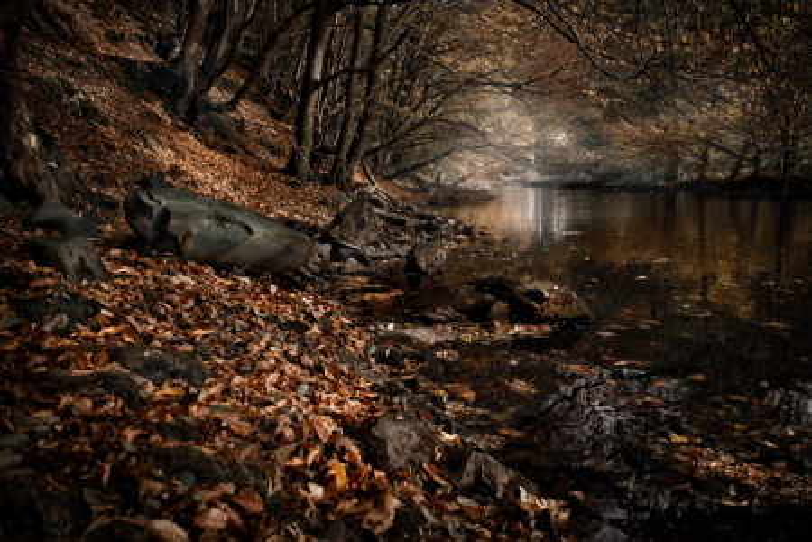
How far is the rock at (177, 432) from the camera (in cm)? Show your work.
Endpoints: (153, 426), (195, 431)
Physical size ~ 24.6 cm
Apparent size = sqrt((195 - 153)**2 + (431 - 426)**2) = 42 px
Focal length ~ 490 px
Distance = focal length * physical size / apparent size = 490 * 24.6 / 42 = 287.0 cm
